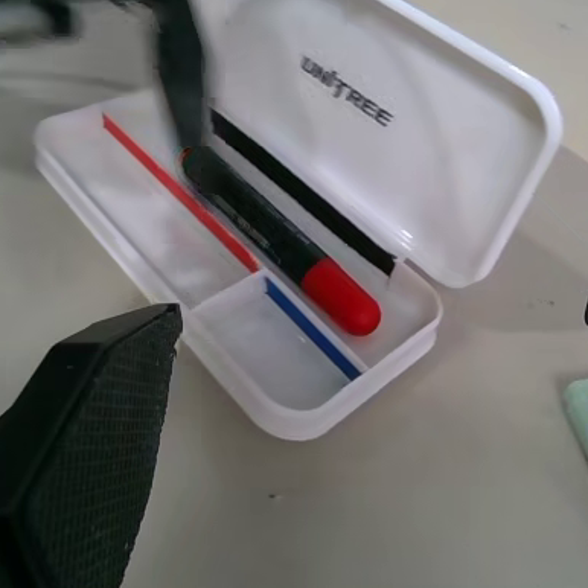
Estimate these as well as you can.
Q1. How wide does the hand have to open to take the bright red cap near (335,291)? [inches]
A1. 0.7

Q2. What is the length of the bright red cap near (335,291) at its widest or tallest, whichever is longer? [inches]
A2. 1.5

